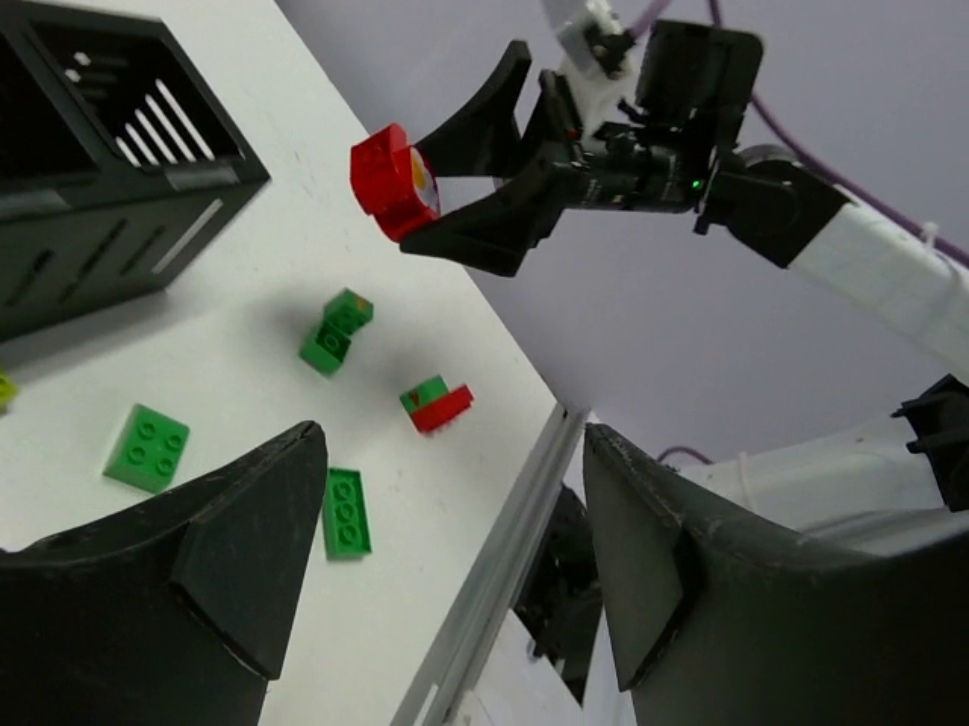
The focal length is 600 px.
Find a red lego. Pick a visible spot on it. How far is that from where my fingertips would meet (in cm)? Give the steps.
Where the fingertips would meet: pixel (451, 435), depth ≈ 14.9 cm
Red lego: pixel (391, 180), depth ≈ 35.5 cm
Ahead = object depth - fingertip depth = 35.5 - 14.9 = 20.6 cm
Right of the fingertips ≈ -4.4 cm
Down from the fingertips ≈ -12.9 cm
Distance = sqrt(ahead^2 + right^2 + down^2) = sqrt(20.6^2 + (-4.4)^2 + (-12.9)^2) = 24.7 cm
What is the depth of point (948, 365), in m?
0.401
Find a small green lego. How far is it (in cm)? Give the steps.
Pixel: (153, 439)
Edge pixels: (133, 484), (165, 415)
Span in pixels = sqrt((165 - 133)^2 + (484 - 415)^2) = 76 px
Physical span ≈ 4.2 cm
Depth = focal length * physical span / span in pixels = 600 * 4.2 / 76 = 33.2 cm
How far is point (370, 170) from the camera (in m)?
0.361
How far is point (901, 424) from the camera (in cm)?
45.3
